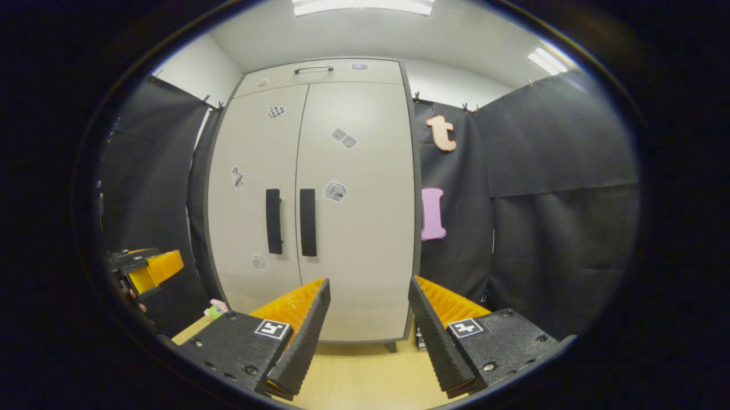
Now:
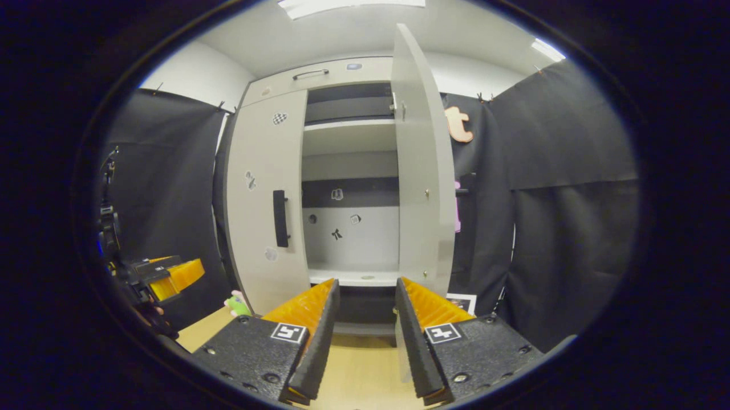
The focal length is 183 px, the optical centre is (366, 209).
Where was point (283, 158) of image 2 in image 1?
[278, 154]
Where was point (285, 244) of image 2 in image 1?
[278, 250]
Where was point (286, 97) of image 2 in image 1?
[285, 90]
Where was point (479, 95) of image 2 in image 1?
[464, 106]
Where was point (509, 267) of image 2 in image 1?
[490, 270]
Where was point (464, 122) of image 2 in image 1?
[449, 131]
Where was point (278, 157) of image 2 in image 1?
[272, 153]
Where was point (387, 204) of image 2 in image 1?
hidden
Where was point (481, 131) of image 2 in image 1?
[464, 140]
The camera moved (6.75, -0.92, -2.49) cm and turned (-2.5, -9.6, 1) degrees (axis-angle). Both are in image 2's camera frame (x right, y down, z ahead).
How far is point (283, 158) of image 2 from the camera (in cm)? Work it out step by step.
Match in image 1: (278, 154)
Lens distortion: too large to triangulate
Depth by eye ≈ 39.9 cm
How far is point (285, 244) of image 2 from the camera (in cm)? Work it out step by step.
Match in image 1: (278, 250)
Lens distortion: too large to triangulate
Depth by eye ≈ 38.0 cm
